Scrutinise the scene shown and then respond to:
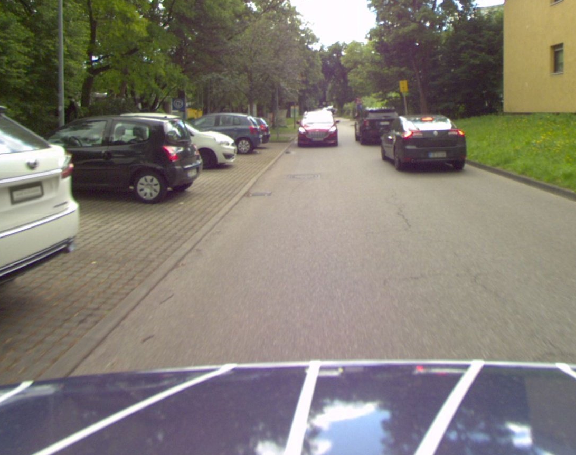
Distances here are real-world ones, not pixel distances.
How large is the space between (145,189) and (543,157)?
852 cm

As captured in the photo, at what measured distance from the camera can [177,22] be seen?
81.5 feet

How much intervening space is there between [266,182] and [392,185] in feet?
10.1

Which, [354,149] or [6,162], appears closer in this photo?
[6,162]

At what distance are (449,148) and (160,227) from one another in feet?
23.2

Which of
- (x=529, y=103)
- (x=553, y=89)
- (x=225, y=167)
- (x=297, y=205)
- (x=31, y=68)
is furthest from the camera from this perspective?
(x=529, y=103)

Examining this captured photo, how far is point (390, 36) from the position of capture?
25510mm

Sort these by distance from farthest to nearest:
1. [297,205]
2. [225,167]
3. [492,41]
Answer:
1. [492,41]
2. [225,167]
3. [297,205]

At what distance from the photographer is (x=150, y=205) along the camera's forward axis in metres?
8.21

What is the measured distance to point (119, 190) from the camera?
27.0 ft

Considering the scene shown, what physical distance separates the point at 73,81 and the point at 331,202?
1279cm

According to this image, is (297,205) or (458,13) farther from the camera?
(458,13)

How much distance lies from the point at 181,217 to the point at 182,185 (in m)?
0.68

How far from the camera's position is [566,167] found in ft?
31.3

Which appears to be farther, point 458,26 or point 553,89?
point 458,26

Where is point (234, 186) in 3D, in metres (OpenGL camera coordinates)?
(-1.19, 0.97, -11.07)

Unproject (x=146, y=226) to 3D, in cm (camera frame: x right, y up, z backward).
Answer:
(-206, 7, -741)

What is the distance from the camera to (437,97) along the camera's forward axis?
103ft

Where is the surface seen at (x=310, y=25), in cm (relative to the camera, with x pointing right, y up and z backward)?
(332, 2869, -6434)

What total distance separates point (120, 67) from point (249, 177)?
47.2ft

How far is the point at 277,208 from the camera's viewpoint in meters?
8.89

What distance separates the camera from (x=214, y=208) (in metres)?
8.76

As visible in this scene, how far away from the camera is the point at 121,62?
2322cm
